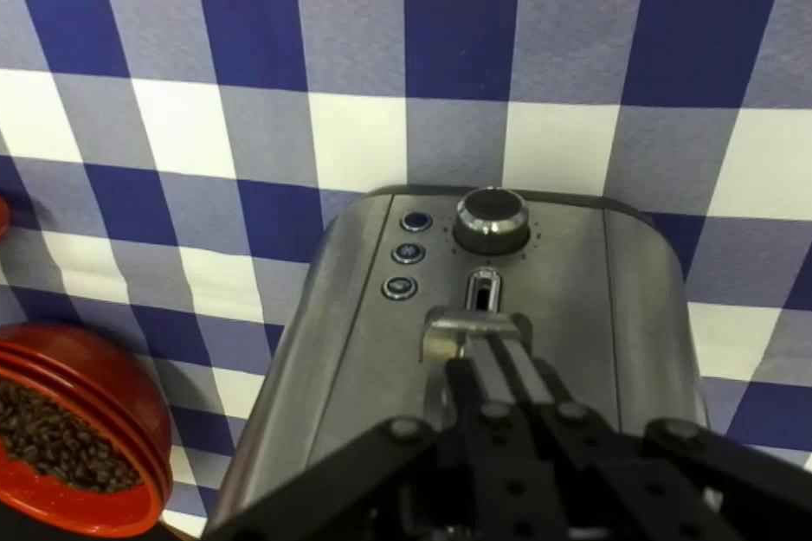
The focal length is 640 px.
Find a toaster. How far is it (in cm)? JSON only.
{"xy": [542, 269], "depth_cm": 21.4}
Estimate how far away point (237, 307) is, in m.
0.349
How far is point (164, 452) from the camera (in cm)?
36.3
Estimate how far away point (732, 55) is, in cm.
21.2
